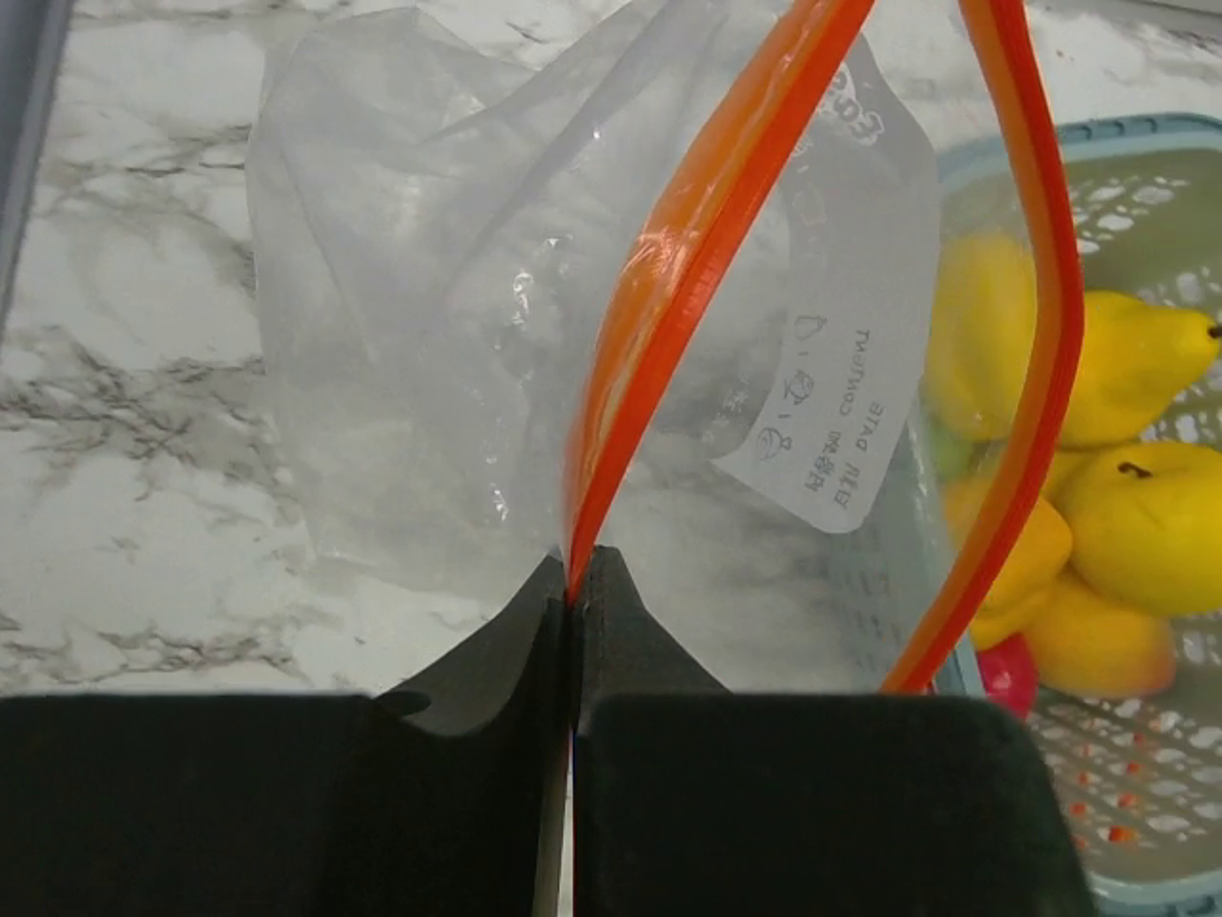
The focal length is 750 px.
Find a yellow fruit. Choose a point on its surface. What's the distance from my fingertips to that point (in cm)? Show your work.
Where the fingertips would meet: at (581, 561), depth ≈ 14.9 cm
Yellow fruit: at (1142, 505), depth ≈ 32.3 cm
Forward = object depth - fingertip depth = 32.3 - 14.9 = 17.4 cm
Right of the fingertips ≈ 23.6 cm
Down from the fingertips ≈ -0.2 cm
Total distance = √(forward² + right² + down²) = √(17.4² + 23.6² + (-0.2)²) = 29.3 cm
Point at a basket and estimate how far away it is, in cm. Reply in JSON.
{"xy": [1135, 765], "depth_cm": 34.5}
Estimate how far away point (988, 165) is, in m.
0.289
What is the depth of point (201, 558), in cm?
40.9
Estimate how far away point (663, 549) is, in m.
0.435
